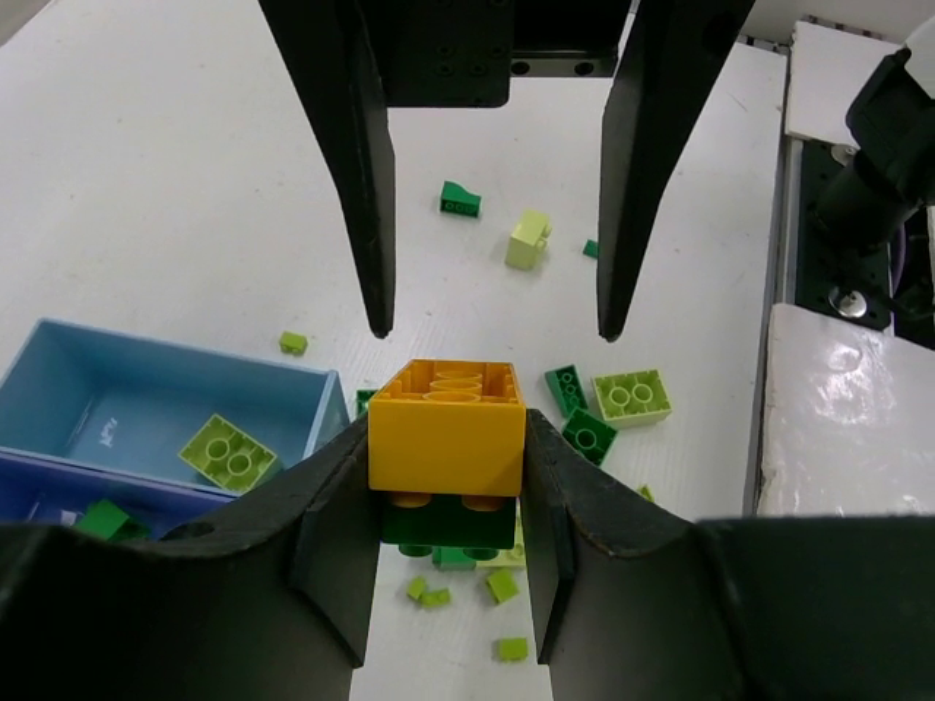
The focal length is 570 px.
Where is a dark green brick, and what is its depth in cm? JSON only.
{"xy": [446, 523], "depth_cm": 12.3}
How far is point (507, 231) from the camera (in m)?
0.456
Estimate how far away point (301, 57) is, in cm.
12.5
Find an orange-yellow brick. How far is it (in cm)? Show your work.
Location: (446, 421)
Endpoints: (368, 433), (525, 433)
Span in pixels = 525 - 368 = 157 px
Real span: about 3.1 cm
Distance from the camera = focal length * real span / span in pixels = 570 * 3.1 / 157 = 11.3 cm
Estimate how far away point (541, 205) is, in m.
0.472
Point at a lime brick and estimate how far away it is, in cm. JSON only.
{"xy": [227, 451], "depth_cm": 32.9}
